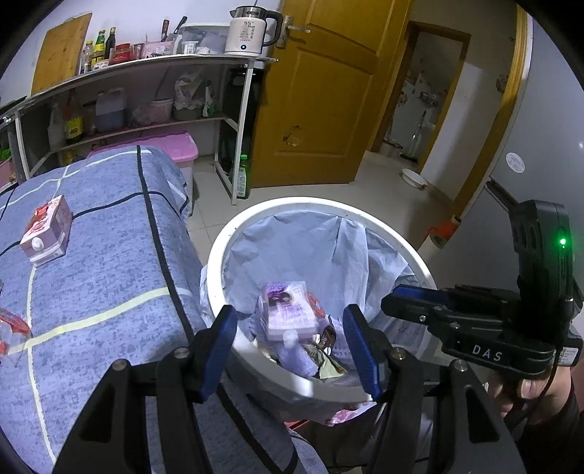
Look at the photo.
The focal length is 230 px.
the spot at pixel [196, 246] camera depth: 88.0 centimetres
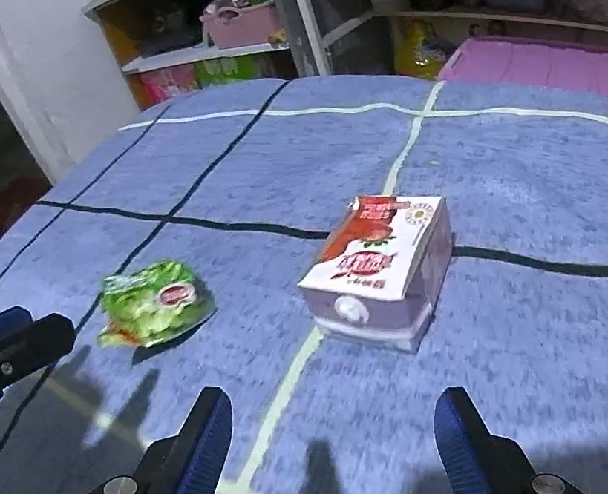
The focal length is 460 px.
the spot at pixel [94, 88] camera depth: 126.8 centimetres
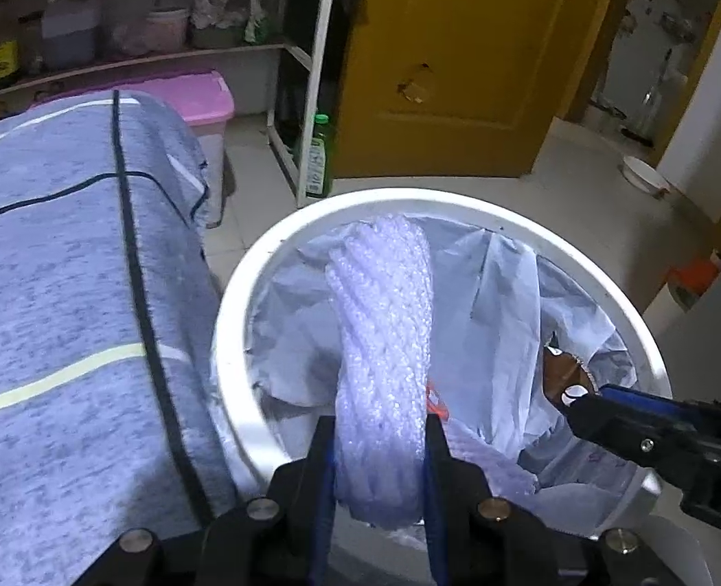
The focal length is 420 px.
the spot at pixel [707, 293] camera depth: 49.0 centimetres
